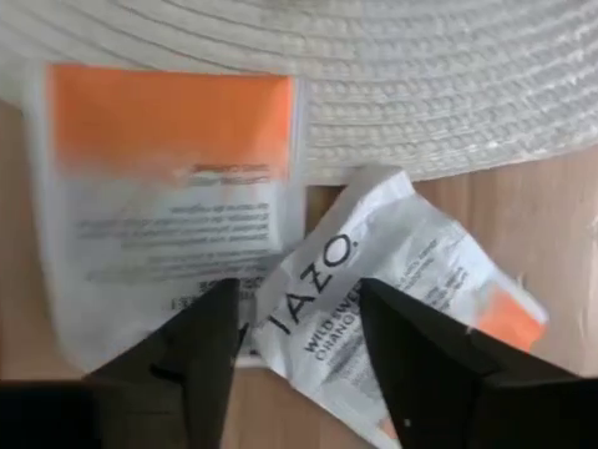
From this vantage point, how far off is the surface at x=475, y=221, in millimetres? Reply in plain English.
125 mm from the camera.
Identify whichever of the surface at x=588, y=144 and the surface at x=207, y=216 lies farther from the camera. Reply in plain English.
The surface at x=588, y=144 is more distant.
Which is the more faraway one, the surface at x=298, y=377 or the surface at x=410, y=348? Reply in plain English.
The surface at x=298, y=377 is the farther one.
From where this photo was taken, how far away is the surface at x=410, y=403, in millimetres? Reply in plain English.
Roughly 81 mm from the viewpoint.
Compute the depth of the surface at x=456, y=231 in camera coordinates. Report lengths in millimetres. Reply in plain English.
It's roughly 112 mm from the lens.
